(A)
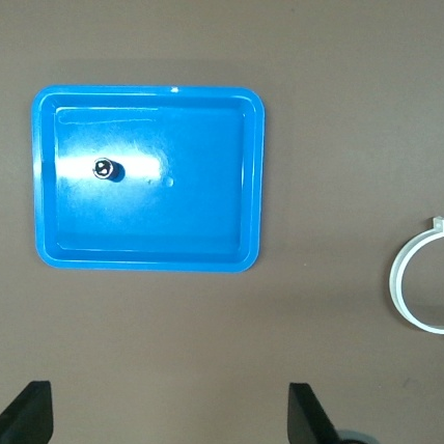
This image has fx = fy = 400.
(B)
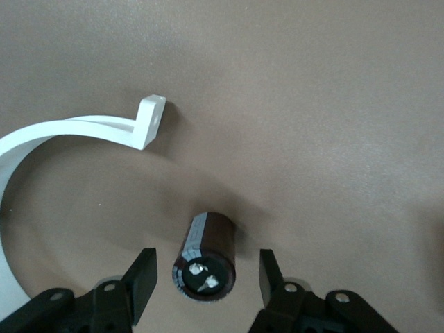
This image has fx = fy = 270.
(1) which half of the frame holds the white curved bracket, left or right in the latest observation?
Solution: left
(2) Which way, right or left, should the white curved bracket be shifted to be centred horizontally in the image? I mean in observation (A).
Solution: left
